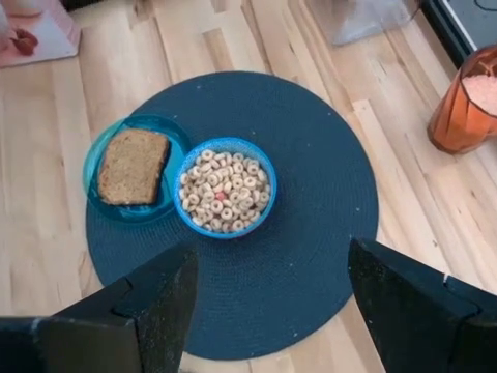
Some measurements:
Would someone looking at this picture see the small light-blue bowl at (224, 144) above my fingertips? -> yes
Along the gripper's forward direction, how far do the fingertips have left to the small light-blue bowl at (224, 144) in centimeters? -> 30.4
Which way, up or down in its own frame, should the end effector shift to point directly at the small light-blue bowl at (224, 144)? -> down
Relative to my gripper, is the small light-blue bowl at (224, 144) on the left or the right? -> left
